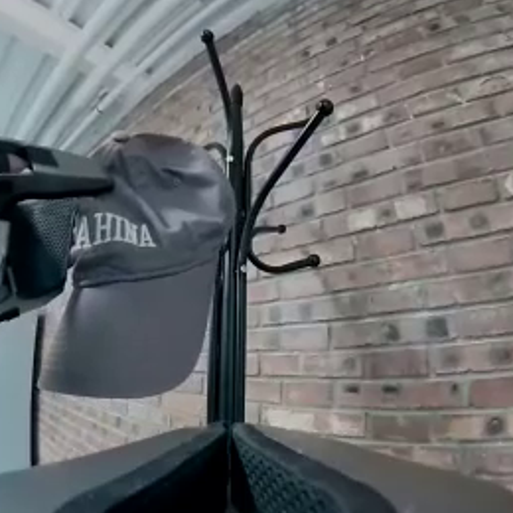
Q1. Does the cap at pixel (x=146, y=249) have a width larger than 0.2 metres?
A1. No

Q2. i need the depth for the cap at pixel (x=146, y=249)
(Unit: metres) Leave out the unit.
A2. 0.203

